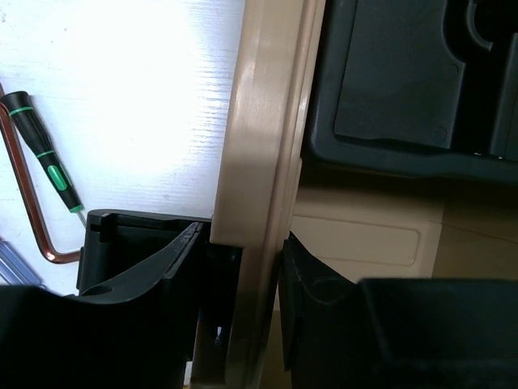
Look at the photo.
Distance the end effector must still advance to draw level with the green-black screwdriver seen at [44, 158] in centimetres? A rough figure will do. Spell it out. ten centimetres
Where is the green-black screwdriver seen at [44, 158] left-right relative to the gripper fingers, and how far in centimetres? A rough figure will do. Spell it out. left sixteen centimetres
Side offset from my fingertips to the copper hex key seen at [28, 211] in centimetres? A rough figure will do. Spell it out. left eighteen centimetres
Forward distance along the gripper's pointing direction, fingertips to the copper hex key seen at [28, 211] in centimetres? A rough figure will do. Spell it out. seven centimetres
